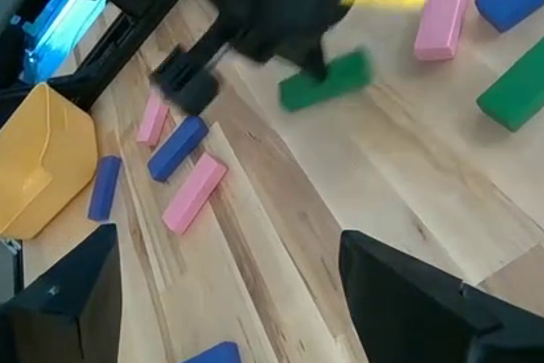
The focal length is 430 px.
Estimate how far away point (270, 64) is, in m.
0.399
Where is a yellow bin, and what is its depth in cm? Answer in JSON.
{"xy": [58, 127], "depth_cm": 50.8}
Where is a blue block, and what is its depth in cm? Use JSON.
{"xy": [184, 140], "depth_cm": 42.0}
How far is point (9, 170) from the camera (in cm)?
64.0
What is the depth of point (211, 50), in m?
0.279
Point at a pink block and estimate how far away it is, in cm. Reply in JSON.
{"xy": [207, 172], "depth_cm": 38.4}
